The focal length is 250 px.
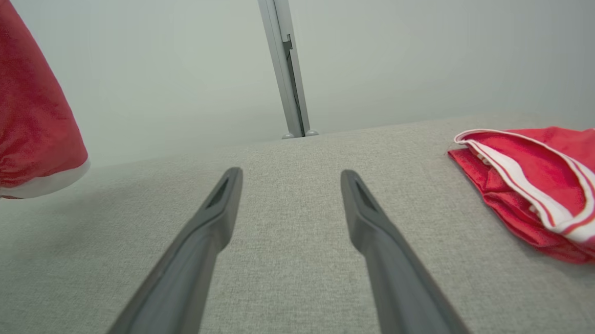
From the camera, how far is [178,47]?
627 mm

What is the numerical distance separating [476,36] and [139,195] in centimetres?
73.0

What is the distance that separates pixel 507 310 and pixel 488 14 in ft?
2.032

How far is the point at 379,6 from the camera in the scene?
533mm

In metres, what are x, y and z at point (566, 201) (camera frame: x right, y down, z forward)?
(0.205, 0.026, 0.183)

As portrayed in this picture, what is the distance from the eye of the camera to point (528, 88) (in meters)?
0.581

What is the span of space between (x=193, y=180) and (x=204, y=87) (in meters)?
0.422

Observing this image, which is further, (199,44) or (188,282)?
(199,44)

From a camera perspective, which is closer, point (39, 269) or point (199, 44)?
point (39, 269)

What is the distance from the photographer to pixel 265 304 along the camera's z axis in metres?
0.180

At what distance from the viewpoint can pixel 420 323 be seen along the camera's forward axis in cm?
5.4

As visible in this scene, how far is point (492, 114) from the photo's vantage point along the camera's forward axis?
1.263ft

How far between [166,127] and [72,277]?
0.608 meters

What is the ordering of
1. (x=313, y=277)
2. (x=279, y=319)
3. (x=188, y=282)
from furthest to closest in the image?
(x=313, y=277), (x=279, y=319), (x=188, y=282)

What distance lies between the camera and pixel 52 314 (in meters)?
0.204

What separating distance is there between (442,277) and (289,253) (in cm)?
11.5

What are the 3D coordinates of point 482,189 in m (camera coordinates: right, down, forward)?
(0.168, 0.020, 0.225)

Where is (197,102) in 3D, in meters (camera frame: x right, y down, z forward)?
(-0.288, -0.187, 0.706)

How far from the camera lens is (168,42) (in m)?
0.623

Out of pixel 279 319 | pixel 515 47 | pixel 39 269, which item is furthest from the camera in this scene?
pixel 515 47

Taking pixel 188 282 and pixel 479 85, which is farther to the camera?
pixel 479 85

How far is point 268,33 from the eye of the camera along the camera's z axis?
590 mm

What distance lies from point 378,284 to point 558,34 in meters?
0.774
